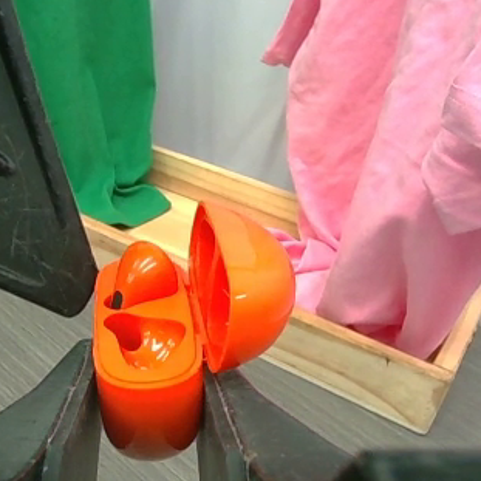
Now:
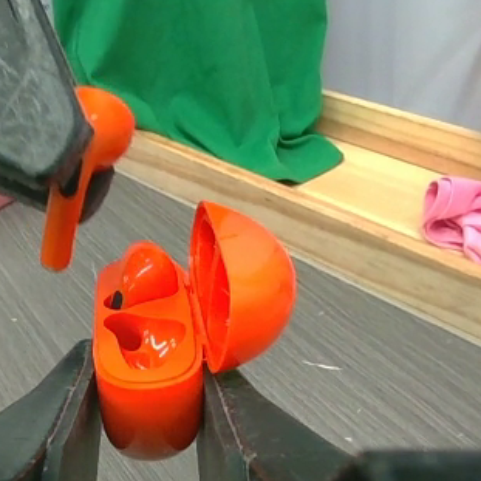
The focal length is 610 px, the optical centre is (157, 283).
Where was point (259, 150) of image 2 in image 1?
[96, 196]
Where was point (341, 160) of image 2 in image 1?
[168, 207]
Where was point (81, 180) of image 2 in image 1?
moved
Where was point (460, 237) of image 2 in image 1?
hidden
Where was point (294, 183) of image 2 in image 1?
[126, 227]
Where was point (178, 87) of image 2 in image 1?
hidden
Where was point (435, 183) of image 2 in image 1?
hidden
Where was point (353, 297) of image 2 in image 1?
hidden
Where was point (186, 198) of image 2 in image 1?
hidden
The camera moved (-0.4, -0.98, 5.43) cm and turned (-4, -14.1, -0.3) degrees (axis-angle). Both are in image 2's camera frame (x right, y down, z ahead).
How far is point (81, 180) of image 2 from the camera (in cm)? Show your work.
In image 1: it moved, so can't triangulate
Depth ≈ 10.2 cm
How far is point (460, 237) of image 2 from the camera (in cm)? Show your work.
In image 1: hidden, so can't triangulate
Depth ≈ 49.6 cm
